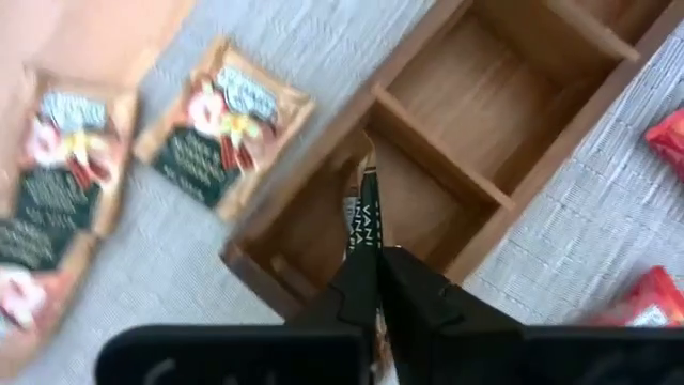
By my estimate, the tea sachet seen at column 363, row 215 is 10.7 cm from the camera.
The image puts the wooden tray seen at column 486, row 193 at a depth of 13.7 cm.
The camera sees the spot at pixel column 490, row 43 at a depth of 18.3 cm.
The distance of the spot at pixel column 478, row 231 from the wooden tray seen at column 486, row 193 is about 1.6 cm.
